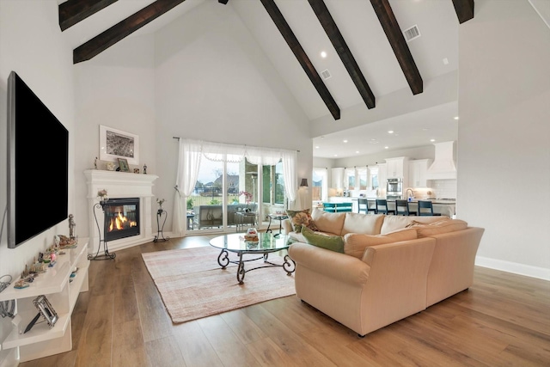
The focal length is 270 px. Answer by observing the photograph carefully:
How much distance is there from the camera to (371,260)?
2.09 m

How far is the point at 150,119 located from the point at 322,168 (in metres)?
9.15

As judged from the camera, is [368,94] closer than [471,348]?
No

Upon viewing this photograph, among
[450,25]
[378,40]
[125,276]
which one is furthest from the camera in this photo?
[378,40]

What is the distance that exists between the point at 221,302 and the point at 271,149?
5.53 metres

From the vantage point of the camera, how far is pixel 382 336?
2.21 m

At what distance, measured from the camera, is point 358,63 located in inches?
239

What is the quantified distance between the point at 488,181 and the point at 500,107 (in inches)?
43.7

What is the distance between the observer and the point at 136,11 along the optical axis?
4.44 meters

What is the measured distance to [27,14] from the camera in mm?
2297

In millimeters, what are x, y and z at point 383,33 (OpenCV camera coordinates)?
(2118, -2913, 5285)

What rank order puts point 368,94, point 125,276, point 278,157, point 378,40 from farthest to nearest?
point 278,157 → point 368,94 → point 378,40 → point 125,276

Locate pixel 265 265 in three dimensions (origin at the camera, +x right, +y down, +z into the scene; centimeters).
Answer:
(-15, 124, 413)

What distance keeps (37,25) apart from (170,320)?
303 cm

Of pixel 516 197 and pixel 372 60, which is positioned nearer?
pixel 516 197

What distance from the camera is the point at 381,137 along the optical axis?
8539 mm

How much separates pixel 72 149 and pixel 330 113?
615 centimetres

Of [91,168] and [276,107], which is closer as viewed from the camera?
[91,168]

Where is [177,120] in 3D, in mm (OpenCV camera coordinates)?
(-2309, -1485, 6422)

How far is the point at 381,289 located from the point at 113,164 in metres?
5.15

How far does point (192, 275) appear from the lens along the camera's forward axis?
12.0ft

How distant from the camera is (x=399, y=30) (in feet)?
16.2

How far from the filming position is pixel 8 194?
1.62 meters
